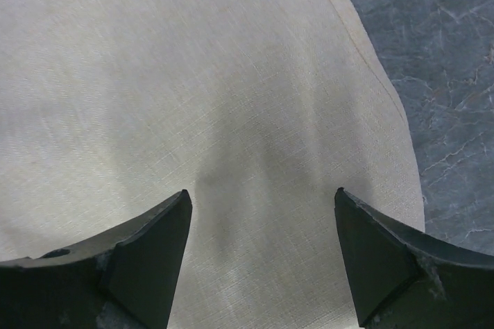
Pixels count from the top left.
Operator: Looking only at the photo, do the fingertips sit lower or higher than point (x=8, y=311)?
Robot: Higher.
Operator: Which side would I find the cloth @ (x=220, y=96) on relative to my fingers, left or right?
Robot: Left.
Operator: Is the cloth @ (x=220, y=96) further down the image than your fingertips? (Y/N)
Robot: N.
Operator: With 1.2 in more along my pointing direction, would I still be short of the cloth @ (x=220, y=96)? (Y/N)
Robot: Y.
